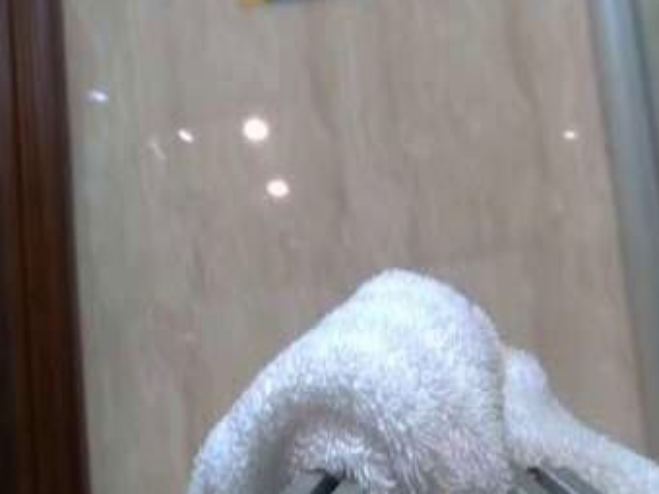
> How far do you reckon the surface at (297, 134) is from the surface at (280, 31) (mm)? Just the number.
77
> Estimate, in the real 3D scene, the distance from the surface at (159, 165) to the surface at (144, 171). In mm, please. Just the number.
14
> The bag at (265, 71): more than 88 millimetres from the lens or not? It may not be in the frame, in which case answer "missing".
missing
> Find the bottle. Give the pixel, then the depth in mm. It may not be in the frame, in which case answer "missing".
missing
